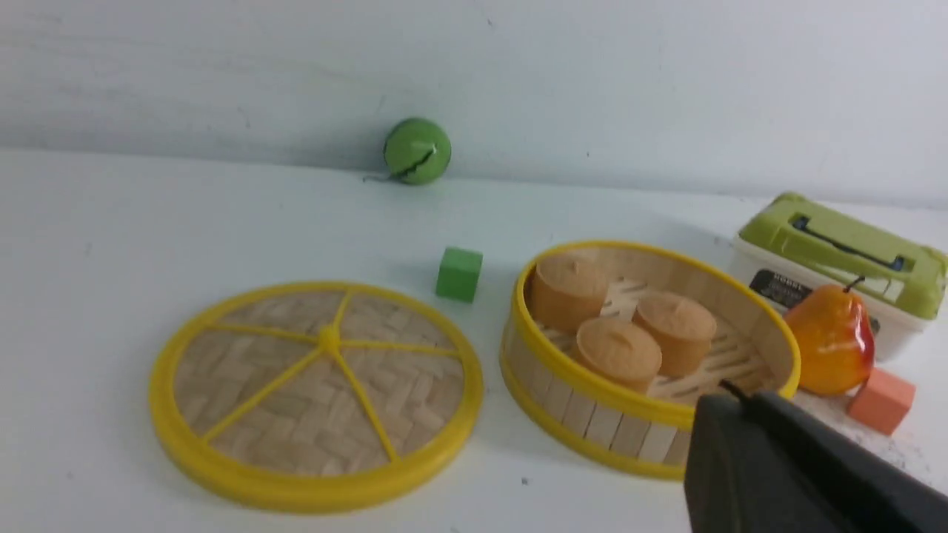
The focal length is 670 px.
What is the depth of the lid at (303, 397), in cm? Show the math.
Physical span ≈ 21.1 cm
Opposite edges: (150, 397), (481, 397)
Apparent span = 481 - 150 = 331 px
Distance from the camera = focal length · physical span / apparent span = 670 · 21.1 / 331 = 42.7 cm
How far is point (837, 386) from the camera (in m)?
0.533
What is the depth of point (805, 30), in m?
0.789
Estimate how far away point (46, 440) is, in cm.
39.6
